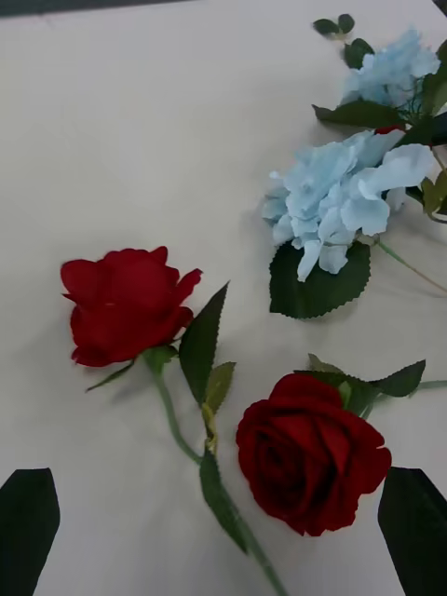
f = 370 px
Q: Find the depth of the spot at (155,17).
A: 40.7 cm
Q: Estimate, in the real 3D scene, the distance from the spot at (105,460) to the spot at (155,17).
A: 45.6 cm
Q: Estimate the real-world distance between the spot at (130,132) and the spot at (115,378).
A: 22.3 cm
